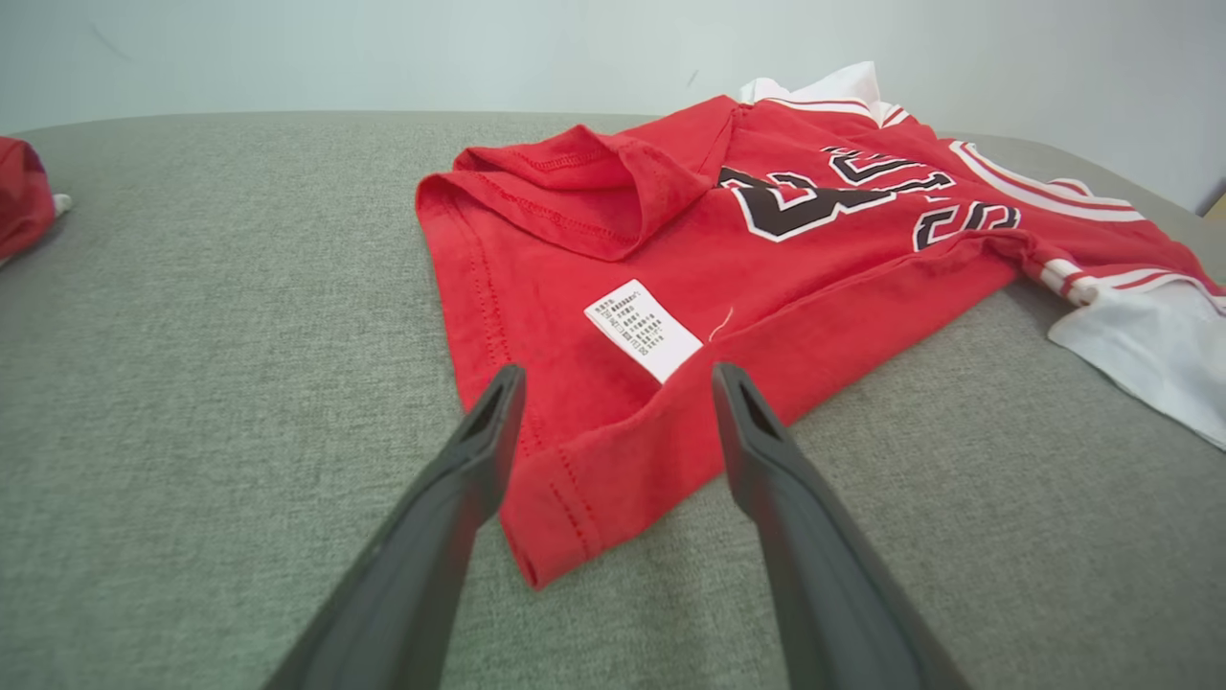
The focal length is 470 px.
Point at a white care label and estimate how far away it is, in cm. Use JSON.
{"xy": [627, 314], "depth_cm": 14.5}
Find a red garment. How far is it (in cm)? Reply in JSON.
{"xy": [819, 221], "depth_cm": 21.6}
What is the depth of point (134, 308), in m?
0.15
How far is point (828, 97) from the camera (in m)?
0.36
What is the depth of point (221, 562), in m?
0.11
